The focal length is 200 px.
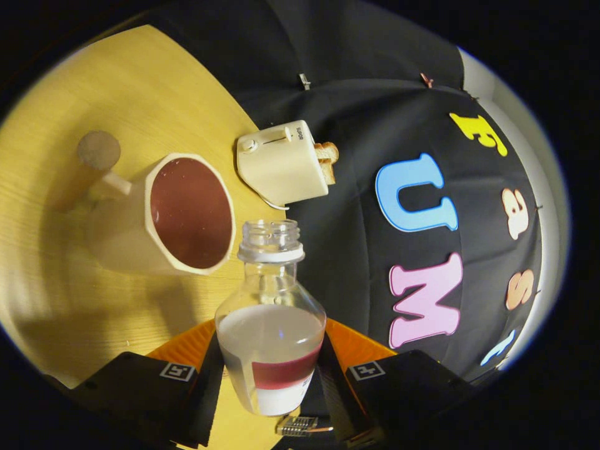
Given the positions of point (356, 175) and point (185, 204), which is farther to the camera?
point (356, 175)

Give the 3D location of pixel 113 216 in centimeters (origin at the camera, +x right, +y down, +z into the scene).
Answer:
(-10.0, -0.7, 7.7)

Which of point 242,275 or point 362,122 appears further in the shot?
point 362,122

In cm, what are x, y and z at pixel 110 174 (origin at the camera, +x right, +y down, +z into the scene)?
(-8.5, -2.9, 6.1)

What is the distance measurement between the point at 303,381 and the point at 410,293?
609 millimetres

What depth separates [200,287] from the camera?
0.21 meters

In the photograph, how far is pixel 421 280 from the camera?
56.3 cm

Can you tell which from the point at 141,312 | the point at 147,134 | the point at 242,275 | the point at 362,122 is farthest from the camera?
the point at 362,122

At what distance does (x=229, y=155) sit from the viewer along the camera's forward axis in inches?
14.77

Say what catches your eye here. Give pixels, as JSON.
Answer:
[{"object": "worktop", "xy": [57, 300]}, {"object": "cup", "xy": [169, 215]}, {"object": "coaster", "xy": [99, 150]}]

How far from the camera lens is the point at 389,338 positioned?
540 mm

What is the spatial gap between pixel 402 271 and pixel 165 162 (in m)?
0.68

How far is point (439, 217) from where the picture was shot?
0.59m

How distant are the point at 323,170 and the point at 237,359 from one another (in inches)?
15.77

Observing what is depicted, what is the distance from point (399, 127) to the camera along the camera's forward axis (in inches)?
27.28

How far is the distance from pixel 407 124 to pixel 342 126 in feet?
0.97

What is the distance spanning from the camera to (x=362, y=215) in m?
0.66

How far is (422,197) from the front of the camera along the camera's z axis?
0.62 m
